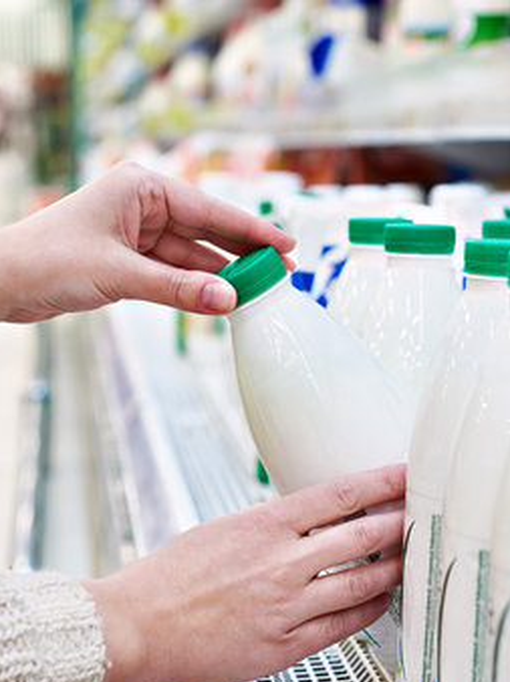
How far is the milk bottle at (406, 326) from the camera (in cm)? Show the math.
Endpoints: (445, 224), (413, 408)
Physical size ≈ 16.1 cm
Size in the image = √((445 − 413)² + (408 − 224)²) = 187 px
Focal length ≈ 1110 px
Depth = focal length × physical size / size in the image = 1110 × 16.1 / 187 = 95.6 cm
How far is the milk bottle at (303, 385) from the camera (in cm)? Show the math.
Endpoints: (267, 246), (332, 480)
Physical size ≈ 20.0 cm
Size in the image = √((332 − 267)² + (480 − 246)²) = 243 px
Depth = focal length × physical size / size in the image = 1110 × 20.0 / 243 = 91.4 cm
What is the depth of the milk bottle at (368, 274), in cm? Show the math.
Endpoints: (397, 217), (348, 327)
Physical size ≈ 12.0 cm
Size in the image = √((397 − 348)² + (327 − 217)²) = 120 px
Depth = focal length × physical size / size in the image = 1110 × 12.0 / 120 = 111.0 cm
